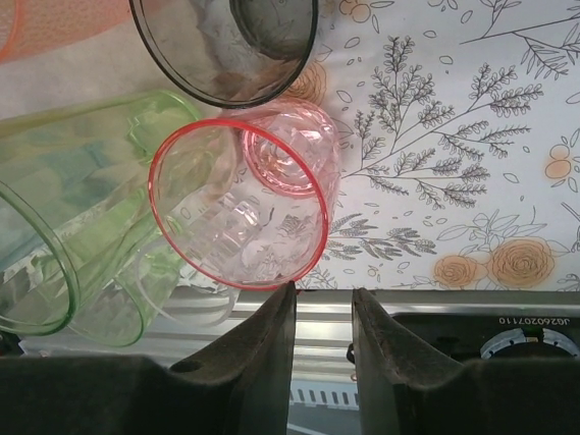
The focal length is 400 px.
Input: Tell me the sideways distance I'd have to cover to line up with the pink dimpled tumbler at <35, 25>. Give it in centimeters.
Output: left: 10.7 cm
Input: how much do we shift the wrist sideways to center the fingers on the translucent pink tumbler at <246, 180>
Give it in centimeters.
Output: left: 5.4 cm
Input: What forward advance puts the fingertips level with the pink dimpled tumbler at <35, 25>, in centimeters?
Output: 7.4 cm
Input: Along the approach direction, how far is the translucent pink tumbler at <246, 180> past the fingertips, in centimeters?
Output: 12.4 cm
